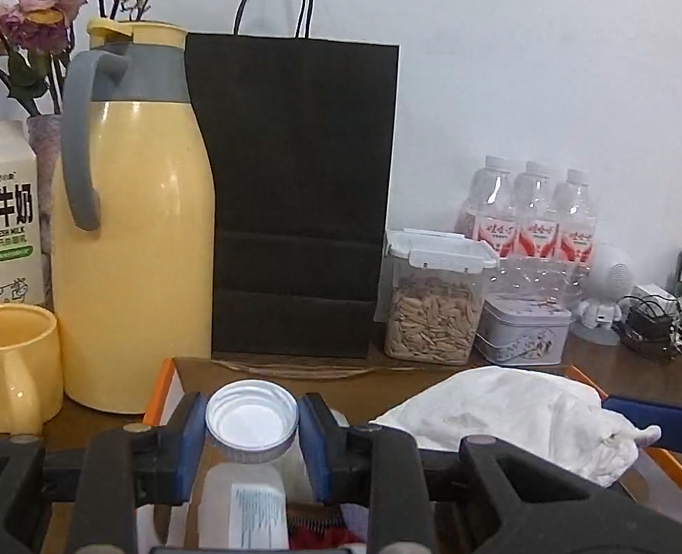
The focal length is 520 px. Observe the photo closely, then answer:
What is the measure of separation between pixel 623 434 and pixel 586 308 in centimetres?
61.6

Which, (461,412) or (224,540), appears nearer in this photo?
(461,412)

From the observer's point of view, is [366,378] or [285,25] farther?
[285,25]

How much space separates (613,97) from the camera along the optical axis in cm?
65.5

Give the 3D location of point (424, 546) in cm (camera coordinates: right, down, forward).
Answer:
(1.3, 3.6, 6.4)

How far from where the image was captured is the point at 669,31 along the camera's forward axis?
63.9 centimetres

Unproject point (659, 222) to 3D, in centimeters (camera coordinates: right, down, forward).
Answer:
(51.9, -8.5, 72.5)

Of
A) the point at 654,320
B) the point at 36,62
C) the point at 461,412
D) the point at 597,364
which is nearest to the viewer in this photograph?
the point at 461,412

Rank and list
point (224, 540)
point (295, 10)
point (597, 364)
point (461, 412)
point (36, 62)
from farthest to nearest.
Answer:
point (597, 364) > point (295, 10) > point (36, 62) > point (224, 540) > point (461, 412)

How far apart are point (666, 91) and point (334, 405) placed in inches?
27.85

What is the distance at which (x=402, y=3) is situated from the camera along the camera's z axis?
22.77 inches

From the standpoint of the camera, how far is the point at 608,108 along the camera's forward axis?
2.160ft

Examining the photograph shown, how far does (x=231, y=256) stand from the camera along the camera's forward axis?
1.724 feet

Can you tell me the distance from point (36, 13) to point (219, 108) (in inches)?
8.08

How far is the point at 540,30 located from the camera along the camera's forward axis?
0.613 meters

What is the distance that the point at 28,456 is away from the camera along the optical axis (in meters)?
0.078

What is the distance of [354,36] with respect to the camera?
22.94 inches

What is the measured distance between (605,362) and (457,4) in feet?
1.604

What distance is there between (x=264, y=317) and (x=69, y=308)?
21.7 centimetres

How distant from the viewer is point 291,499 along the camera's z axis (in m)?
0.300

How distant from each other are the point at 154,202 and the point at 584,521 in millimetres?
354

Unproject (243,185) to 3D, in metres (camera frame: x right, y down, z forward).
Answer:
(-0.096, -0.092, 0.511)

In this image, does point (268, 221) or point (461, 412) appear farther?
point (268, 221)
